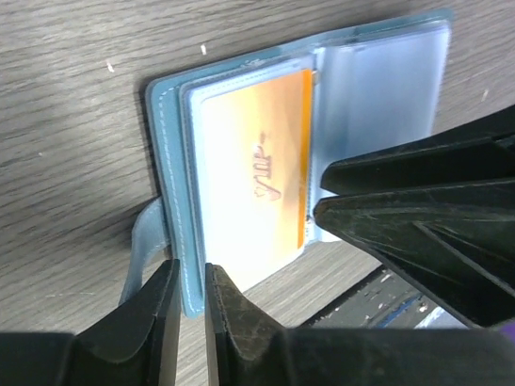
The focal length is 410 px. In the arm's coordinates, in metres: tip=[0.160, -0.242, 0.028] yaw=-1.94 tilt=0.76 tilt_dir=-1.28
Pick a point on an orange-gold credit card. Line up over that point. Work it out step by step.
Orange-gold credit card: at (257, 117)
Where the gripper would land: (168, 254)
Gap right in the picture ≈ 0.034 m
Gap up in the picture ≈ 0.051 m
Picture right, in the arm's axes = (cos(yaw), sin(yaw)) = (cos(-1.94), sin(-1.94)) = (-0.361, -0.933)
Picture up, in the arm's axes = (-sin(yaw), cos(yaw)) = (0.933, -0.361)
Move = gap right · picture right + gap up · picture up = 0.034 · (-0.361, -0.933) + 0.051 · (0.933, -0.361) = (0.035, -0.050) m
Target = tip + move = (0.160, -0.242) + (0.035, -0.050) = (0.195, -0.292) m
Length of the move = √(0.035² + (-0.050)²) = 0.061 m
Lined up before moving (within 0.02 m)? 0.061 ≥ 0.02, so no
